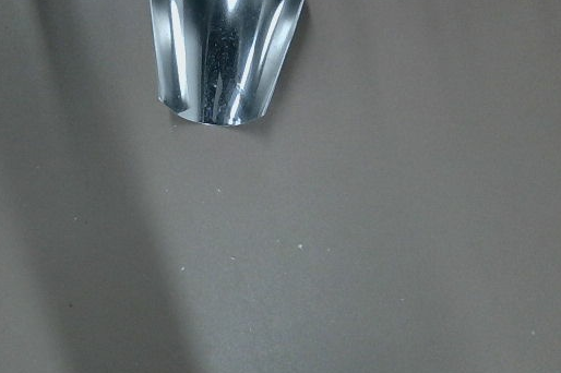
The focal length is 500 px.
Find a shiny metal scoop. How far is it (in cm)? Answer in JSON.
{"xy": [229, 15], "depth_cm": 31.2}
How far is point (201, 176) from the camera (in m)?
0.344
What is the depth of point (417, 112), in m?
0.339
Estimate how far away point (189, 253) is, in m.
0.348
